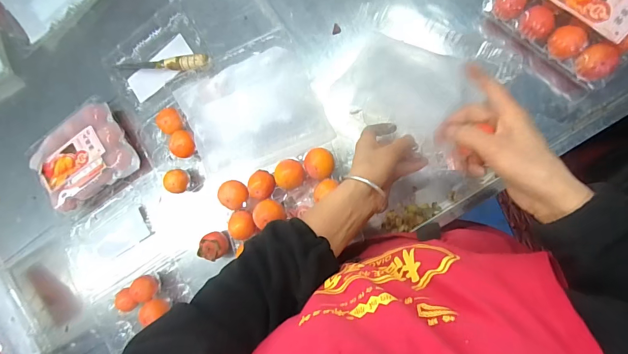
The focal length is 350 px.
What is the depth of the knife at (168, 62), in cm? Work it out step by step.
Opposite edges: (115, 67), (209, 58)
Physical size across the view ~ 17.1 cm
Size in pixels = sqrt((209 - 115)**2 + (67 - 58)**2) = 94 px
Distance = focal length * physical size / size in pixels = 350 * 17.1 / 94 = 63.7 cm
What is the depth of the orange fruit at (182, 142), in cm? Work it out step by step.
Opposite edges: (182, 129), (182, 158)
Physical size across the view ~ 5.0 cm
Size in pixels = 158 - 129 = 29 px
Distance = focal length * physical size / size in pixels = 350 * 5.0 / 29 = 60.3 cm
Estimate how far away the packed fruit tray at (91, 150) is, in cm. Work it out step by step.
Opposite edges: (40, 181), (123, 130)
Physical size across the view ~ 17.9 cm
Size in pixels = sqrt((123 - 40)**2 + (181 - 130)**2) = 97 px
Distance = focal length * physical size / size in pixels = 350 * 17.9 / 97 = 64.6 cm
